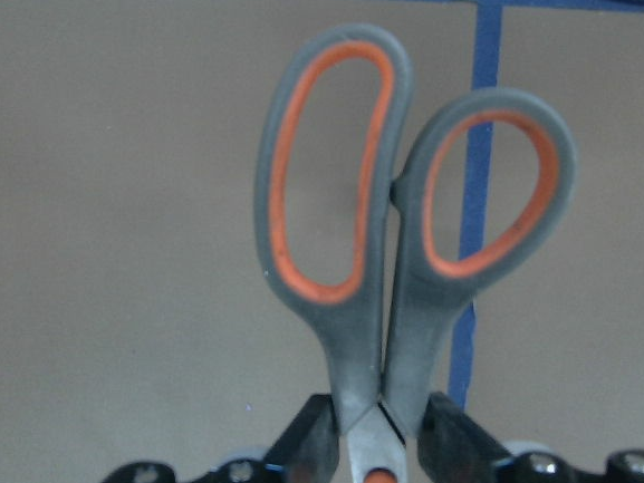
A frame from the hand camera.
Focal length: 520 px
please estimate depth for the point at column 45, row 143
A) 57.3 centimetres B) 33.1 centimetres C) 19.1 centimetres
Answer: C
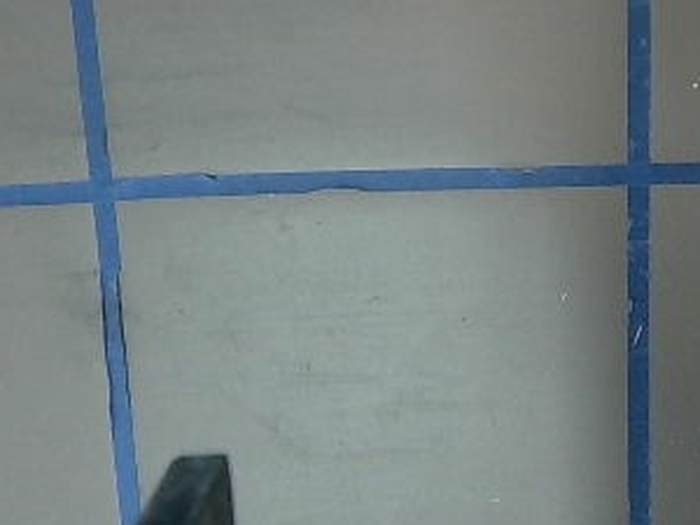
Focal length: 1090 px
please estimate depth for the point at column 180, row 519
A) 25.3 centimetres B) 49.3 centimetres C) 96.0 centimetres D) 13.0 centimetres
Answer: D
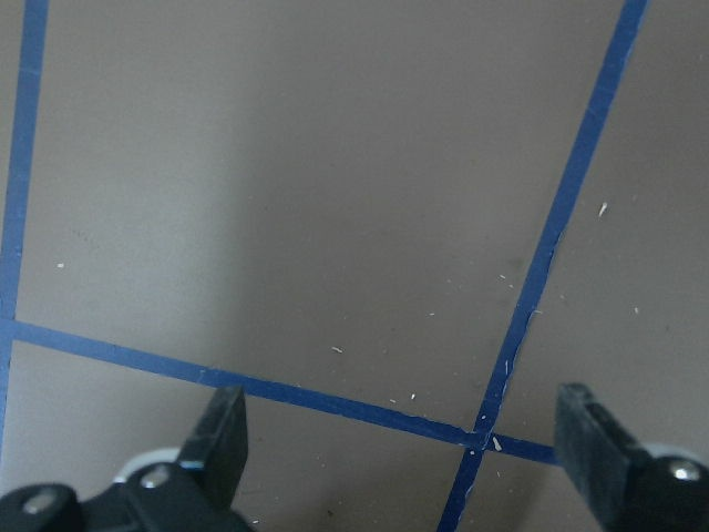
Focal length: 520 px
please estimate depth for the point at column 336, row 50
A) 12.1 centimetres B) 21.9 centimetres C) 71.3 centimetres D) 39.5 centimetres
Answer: B
